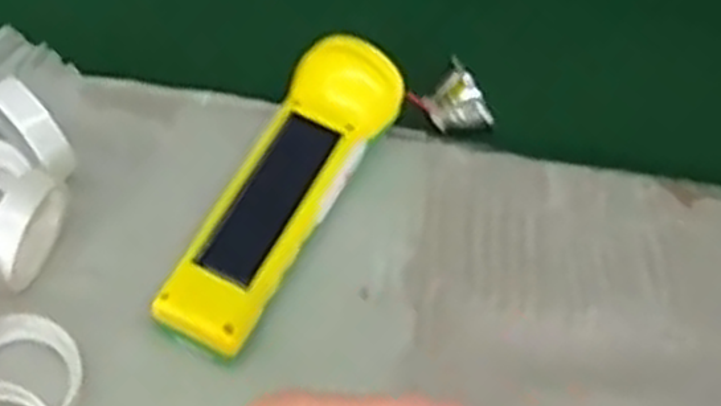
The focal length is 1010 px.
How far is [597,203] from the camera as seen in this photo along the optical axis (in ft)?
1.646

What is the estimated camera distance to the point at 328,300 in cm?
45.0

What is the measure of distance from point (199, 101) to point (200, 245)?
10.2 cm

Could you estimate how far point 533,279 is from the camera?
1.549 ft

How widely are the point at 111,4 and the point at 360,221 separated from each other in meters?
0.308

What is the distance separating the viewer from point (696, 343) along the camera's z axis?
465mm

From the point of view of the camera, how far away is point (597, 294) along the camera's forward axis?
472mm

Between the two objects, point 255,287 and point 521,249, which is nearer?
point 255,287

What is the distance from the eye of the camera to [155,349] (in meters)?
0.427

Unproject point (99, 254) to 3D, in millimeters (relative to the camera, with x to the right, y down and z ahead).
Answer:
(-119, 24, 454)

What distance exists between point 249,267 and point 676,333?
0.196 meters

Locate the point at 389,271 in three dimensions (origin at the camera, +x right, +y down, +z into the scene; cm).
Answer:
(1.3, 3.2, 46.3)

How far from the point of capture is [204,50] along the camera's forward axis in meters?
0.685

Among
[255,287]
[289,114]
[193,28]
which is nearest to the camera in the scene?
[255,287]

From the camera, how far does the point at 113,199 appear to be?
0.474 meters

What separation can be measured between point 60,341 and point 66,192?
0.077m

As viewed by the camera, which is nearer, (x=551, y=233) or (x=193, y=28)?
(x=551, y=233)

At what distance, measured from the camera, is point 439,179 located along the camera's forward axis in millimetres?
497

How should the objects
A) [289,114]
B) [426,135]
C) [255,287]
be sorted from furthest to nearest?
[426,135], [289,114], [255,287]

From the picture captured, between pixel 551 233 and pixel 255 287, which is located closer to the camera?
pixel 255 287

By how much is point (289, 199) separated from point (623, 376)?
0.546ft

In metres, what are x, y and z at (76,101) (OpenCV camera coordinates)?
(-0.145, -0.052, 0.508)

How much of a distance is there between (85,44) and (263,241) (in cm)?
32.2
